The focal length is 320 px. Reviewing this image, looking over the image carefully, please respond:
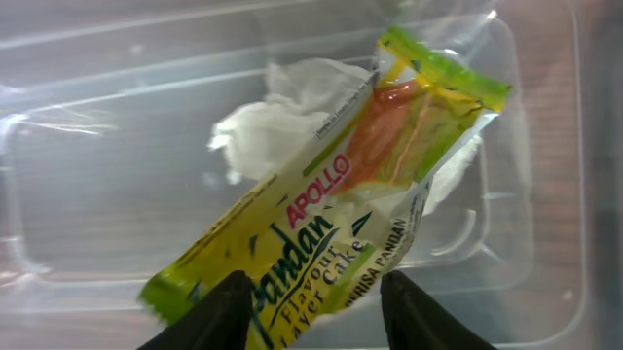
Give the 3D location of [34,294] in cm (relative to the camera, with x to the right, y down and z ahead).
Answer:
(-18.7, 7.9, 21.0)

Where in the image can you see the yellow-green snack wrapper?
(340, 203)

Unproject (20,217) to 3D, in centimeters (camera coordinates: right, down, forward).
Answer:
(-19.5, 2.8, 20.8)

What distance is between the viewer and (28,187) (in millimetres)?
207

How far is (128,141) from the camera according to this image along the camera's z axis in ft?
0.640

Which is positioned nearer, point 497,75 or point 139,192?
point 497,75

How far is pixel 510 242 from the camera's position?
16.5 cm

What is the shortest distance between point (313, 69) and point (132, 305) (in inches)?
7.32

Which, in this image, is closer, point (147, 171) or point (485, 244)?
point (485, 244)

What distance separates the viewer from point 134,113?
194mm

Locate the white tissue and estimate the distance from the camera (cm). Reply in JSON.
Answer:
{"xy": [273, 122], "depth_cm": 17.6}

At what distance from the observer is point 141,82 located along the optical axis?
192mm

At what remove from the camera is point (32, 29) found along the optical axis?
201 millimetres

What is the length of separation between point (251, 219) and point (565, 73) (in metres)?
0.174

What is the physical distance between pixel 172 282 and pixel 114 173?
134 mm

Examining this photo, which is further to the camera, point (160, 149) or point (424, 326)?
point (160, 149)

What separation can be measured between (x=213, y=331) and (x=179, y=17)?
0.184 metres

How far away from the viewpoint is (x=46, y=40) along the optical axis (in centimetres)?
20.0

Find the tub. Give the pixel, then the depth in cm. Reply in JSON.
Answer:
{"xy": [116, 194], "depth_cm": 19.8}

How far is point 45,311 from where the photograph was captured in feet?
0.691
